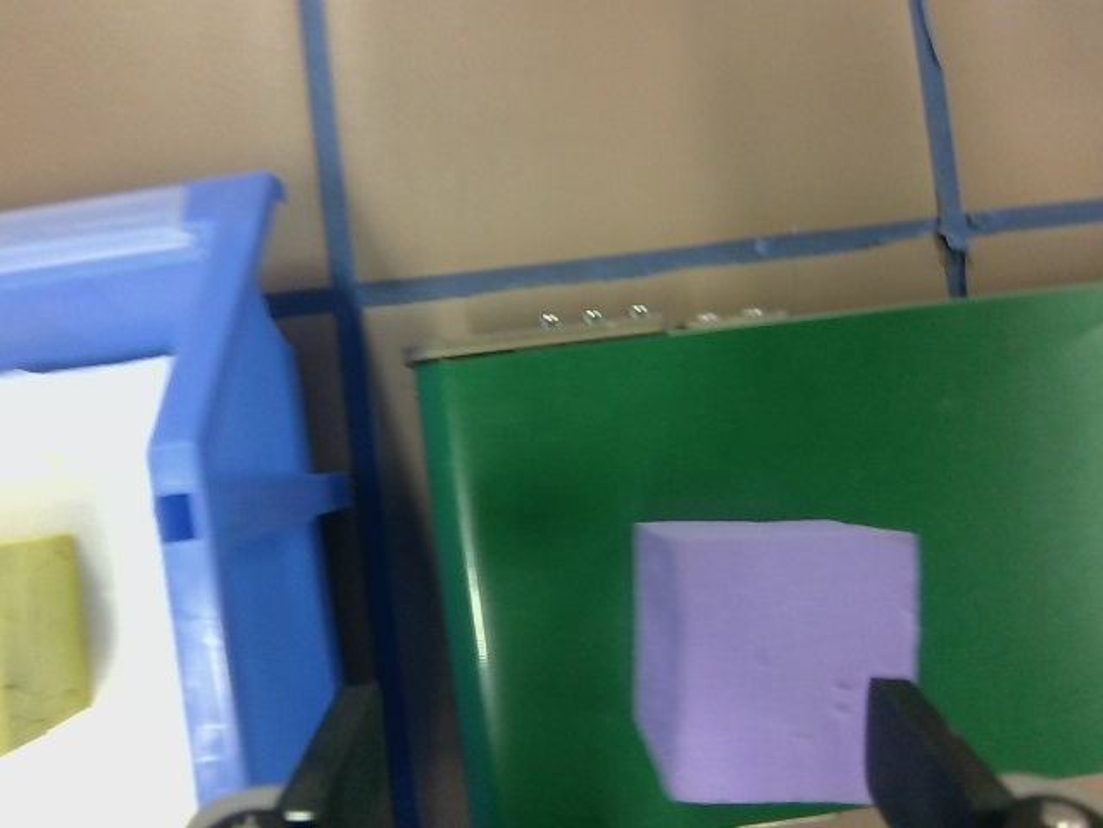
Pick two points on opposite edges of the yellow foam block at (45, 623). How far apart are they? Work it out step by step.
Physical size ≈ 6.0 cm
Edge pixels: (45, 539), (45, 732)
Size in pixels = 732 - 539 = 193 px
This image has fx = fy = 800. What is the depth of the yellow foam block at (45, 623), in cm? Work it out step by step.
Distance from the camera = focal length * physical size / size in pixels = 800 * 6.0 / 193 = 24.9 cm
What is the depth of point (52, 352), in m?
0.272
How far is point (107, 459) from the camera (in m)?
0.274
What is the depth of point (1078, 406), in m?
0.247
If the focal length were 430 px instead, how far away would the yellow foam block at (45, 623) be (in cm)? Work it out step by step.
Distance from the camera = focal length * physical size / size in pixels = 430 * 6.0 / 193 = 13.4 cm
